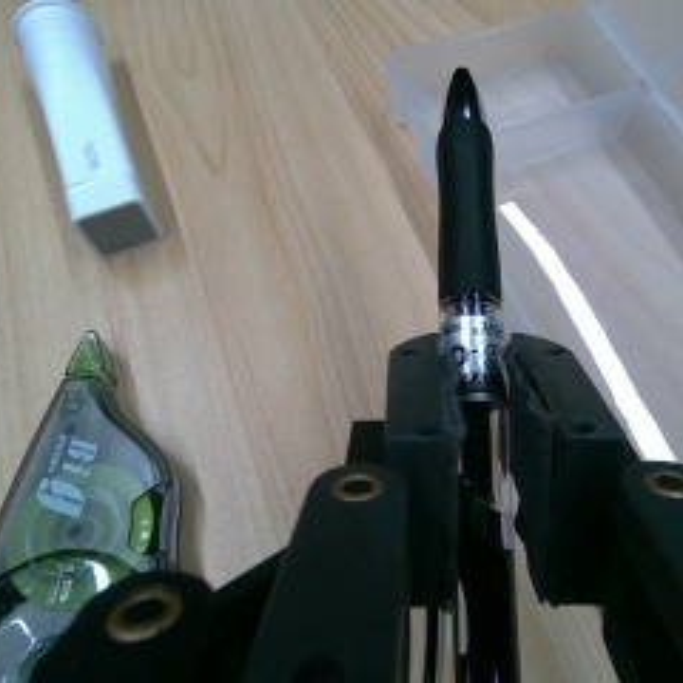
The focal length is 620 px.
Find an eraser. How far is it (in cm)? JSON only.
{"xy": [58, 32], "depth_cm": 19.3}
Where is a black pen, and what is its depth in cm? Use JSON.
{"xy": [470, 328], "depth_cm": 9.6}
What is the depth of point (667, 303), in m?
0.177
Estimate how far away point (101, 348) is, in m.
0.160
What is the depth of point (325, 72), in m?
0.219
